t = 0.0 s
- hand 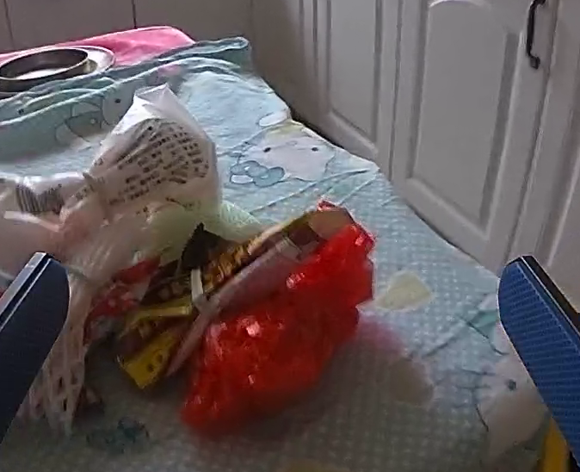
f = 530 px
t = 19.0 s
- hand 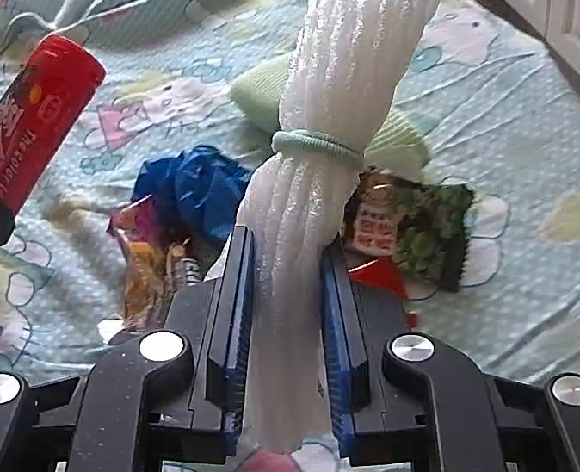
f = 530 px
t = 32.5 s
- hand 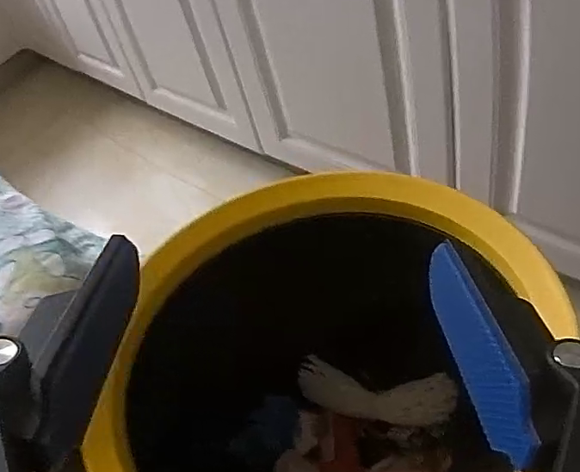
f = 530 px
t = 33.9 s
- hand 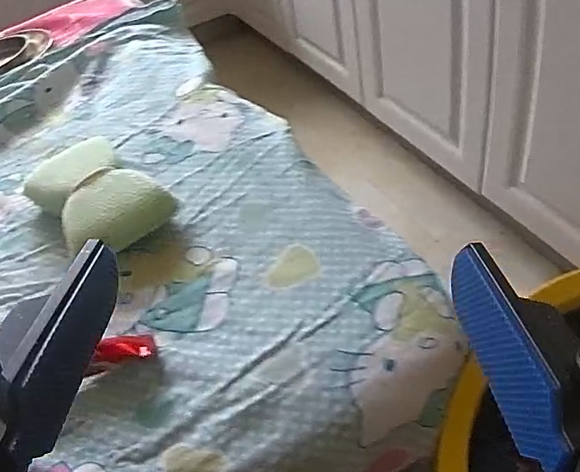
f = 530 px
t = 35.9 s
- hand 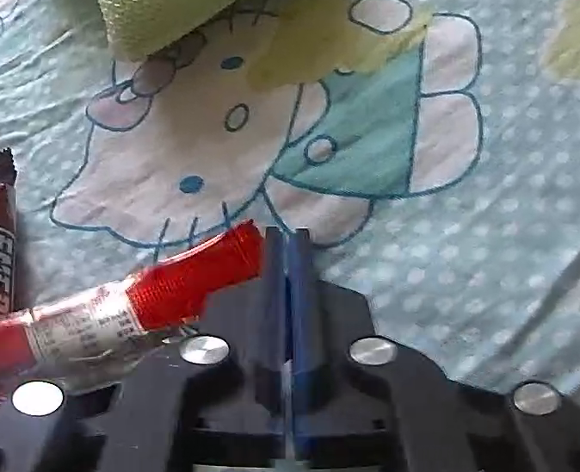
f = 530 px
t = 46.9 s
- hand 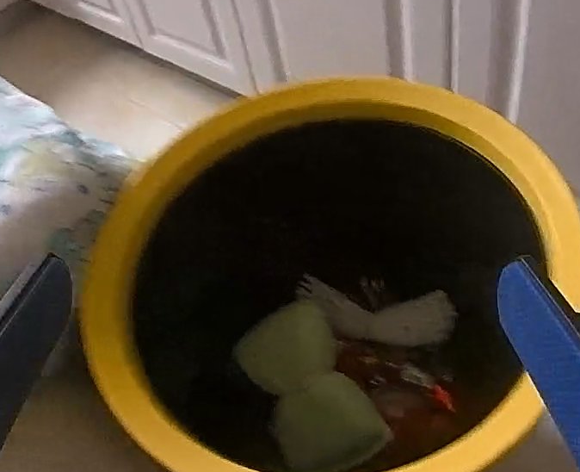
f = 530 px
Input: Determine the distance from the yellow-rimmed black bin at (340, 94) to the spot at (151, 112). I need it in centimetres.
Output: 93.4cm
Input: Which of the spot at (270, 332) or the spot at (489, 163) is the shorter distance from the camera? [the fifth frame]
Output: The spot at (270, 332)
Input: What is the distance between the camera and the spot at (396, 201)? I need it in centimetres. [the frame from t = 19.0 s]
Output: 25.1cm
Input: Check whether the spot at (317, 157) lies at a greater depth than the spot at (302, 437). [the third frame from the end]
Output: Yes
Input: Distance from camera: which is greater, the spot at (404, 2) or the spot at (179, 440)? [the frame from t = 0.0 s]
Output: The spot at (404, 2)
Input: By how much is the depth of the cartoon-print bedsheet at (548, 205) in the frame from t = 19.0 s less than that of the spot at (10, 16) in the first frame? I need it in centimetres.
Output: 109.6cm
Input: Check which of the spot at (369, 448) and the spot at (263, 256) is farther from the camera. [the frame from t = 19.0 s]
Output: The spot at (263, 256)
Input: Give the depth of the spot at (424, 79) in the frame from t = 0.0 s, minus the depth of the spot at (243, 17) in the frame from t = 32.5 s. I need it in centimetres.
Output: 27.6cm
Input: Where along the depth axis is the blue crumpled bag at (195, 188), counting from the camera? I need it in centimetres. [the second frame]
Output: 27.8cm
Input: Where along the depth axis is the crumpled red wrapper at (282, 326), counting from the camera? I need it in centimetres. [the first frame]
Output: 23.4cm
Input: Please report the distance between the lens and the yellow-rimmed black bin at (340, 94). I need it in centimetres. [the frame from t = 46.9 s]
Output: 34.5cm
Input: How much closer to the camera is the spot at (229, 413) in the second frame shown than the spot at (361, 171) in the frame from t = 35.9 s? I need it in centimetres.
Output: 5.6cm
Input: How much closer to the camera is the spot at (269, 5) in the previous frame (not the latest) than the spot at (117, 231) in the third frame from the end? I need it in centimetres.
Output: 17.6cm
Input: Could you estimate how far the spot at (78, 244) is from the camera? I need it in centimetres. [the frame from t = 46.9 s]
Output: 28.2cm
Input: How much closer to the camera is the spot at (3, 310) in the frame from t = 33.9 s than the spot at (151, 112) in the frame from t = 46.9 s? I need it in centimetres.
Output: 85.9cm
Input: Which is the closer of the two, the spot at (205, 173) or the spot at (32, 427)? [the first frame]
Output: The spot at (32, 427)
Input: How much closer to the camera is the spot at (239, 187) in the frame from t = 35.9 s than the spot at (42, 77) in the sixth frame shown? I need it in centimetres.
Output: 123.1cm
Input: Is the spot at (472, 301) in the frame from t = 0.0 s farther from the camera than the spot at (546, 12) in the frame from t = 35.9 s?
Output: Yes
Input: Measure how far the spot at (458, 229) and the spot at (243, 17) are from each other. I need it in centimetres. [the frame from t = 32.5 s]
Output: 55.9cm
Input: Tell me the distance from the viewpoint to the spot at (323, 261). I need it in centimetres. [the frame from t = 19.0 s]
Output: 11.1cm
